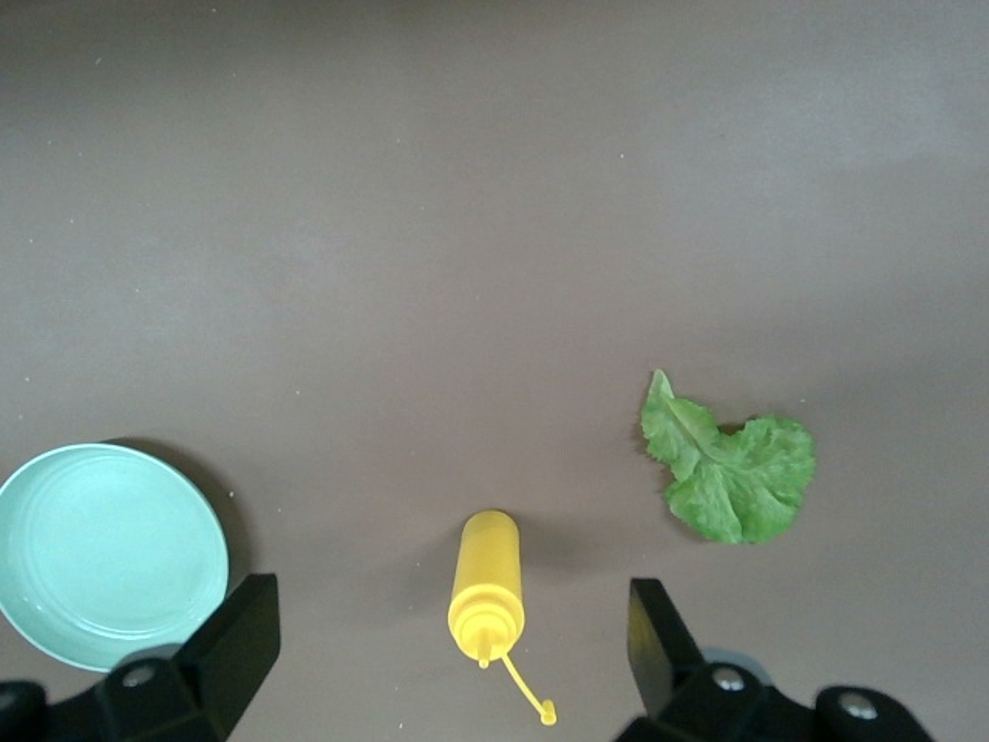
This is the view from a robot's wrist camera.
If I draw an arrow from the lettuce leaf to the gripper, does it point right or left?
left
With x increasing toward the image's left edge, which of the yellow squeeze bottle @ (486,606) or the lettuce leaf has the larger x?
the yellow squeeze bottle
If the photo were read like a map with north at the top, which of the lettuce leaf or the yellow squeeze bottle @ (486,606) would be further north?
the lettuce leaf
